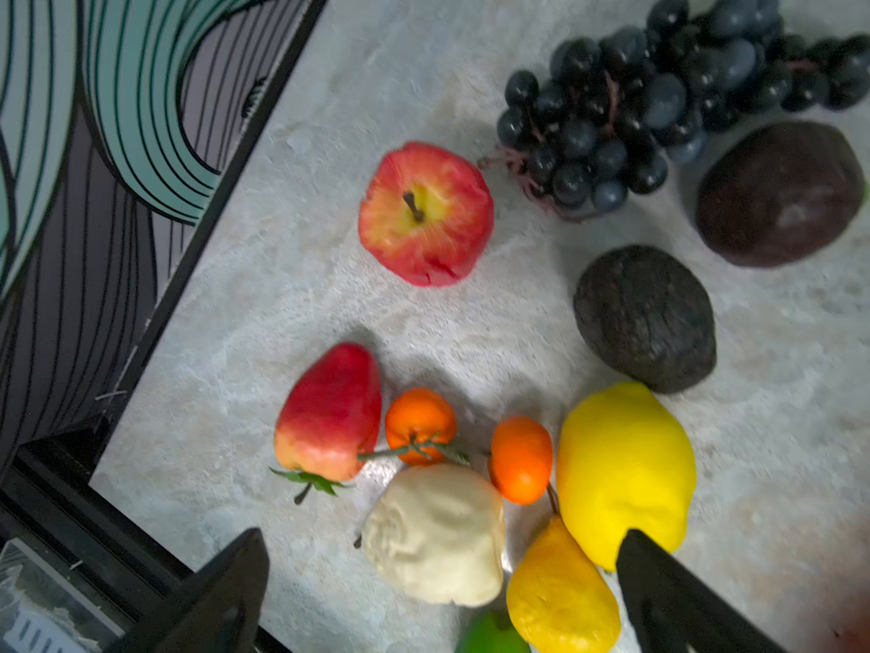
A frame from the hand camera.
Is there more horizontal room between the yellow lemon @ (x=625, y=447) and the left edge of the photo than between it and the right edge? yes
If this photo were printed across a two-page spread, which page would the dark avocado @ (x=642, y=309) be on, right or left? right
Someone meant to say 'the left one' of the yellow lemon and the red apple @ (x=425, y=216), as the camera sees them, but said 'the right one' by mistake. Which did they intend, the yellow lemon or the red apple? the red apple
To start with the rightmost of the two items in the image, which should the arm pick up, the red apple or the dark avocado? the dark avocado
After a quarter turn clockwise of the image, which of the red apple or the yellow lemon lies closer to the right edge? the red apple
